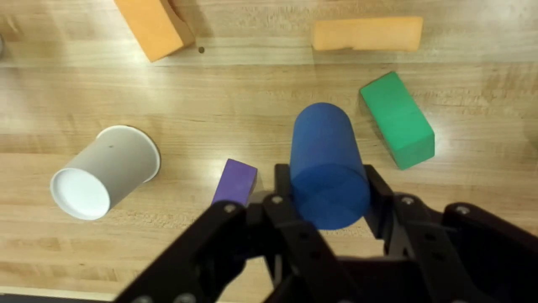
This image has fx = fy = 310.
**To make 'the green wedge is ___ the camera than the blue cylinder @ <325, 143>' true, which would you put in the blank, farther from or closer to?**
farther from

**First claim: the green wedge is nearer the camera than the blue cylinder @ <325, 143>. Second claim: the blue cylinder @ <325, 143> is nearer the camera than the green wedge. Which is true, the first claim or the second claim?**
the second claim

**Where should a robot be, left or right of the green wedge, to pull it away from the side edge of the picture it's nearest?**
left

